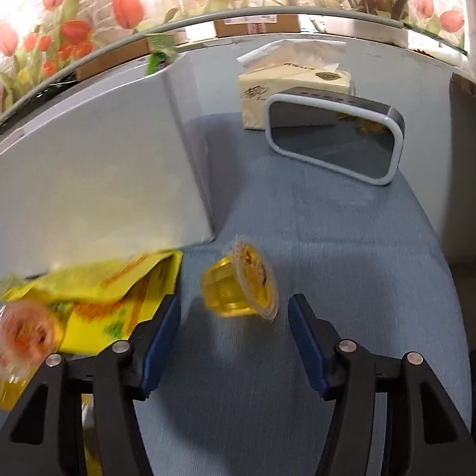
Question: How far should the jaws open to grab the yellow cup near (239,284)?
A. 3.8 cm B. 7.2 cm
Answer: A.

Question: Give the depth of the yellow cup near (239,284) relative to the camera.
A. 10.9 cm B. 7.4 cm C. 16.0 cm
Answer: A.

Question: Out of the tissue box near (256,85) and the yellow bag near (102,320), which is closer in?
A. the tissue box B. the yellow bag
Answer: B.

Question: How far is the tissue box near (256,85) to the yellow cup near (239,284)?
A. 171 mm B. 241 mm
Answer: B.

